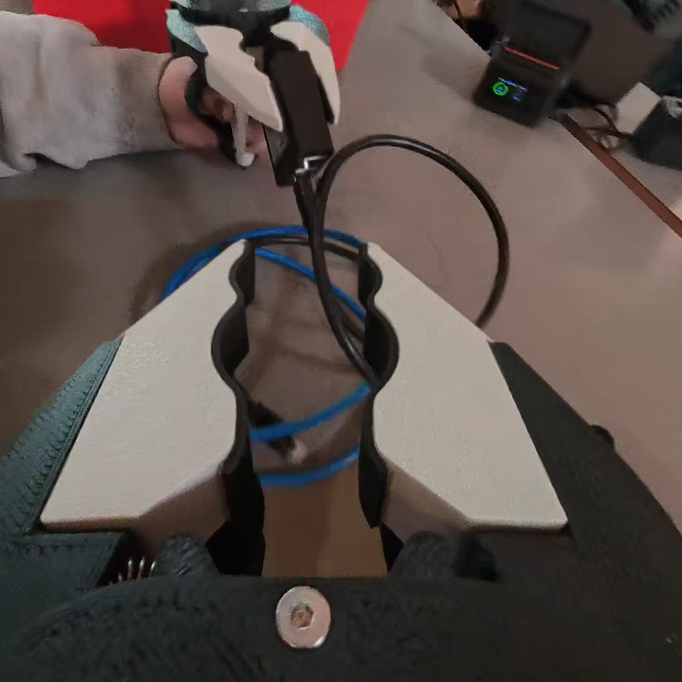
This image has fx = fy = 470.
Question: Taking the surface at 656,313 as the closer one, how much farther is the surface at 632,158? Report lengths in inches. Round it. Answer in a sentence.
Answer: Compared with the surface at 656,313, the surface at 632,158 is farther from the lens by 4 inches.

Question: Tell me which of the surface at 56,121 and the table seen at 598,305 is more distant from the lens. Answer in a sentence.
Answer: Given the surface at 56,121 and the table seen at 598,305, the farther one from the lens is the table seen at 598,305.

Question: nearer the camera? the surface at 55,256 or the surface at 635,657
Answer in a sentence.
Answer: Of the surface at 55,256 and the surface at 635,657, nearest the camera position is the surface at 635,657.

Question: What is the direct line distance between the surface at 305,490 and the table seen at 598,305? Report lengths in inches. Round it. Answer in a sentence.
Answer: Between the surface at 305,490 and the table seen at 598,305, the distance is 11 inches.

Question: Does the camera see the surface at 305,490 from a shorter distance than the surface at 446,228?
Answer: yes

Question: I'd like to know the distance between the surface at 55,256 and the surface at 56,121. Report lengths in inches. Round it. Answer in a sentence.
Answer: The actual distance between the surface at 55,256 and the surface at 56,121 is close to 4 inches.

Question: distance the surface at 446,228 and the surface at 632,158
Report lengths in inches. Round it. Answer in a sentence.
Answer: The direct distance between the surface at 446,228 and the surface at 632,158 works out to 10 inches.

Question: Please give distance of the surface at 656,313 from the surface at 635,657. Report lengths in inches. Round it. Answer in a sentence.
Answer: Measured point to point, the surface at 656,313 and the surface at 635,657 are 16 inches apart.

